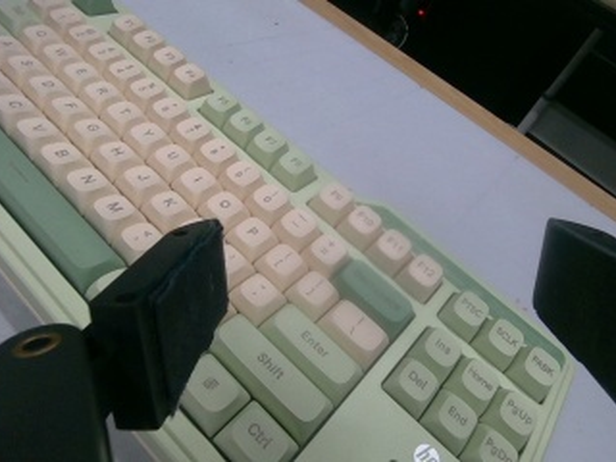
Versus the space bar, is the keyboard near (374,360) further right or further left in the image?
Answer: Right
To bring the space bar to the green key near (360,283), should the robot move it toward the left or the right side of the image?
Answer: Right
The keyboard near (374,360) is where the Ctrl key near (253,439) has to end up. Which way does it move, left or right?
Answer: Right
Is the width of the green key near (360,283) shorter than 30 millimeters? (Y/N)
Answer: Y
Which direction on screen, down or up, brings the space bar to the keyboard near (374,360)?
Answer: Down
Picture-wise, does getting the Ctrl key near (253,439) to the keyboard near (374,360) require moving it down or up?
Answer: Up
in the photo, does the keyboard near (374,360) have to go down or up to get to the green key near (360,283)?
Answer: Up
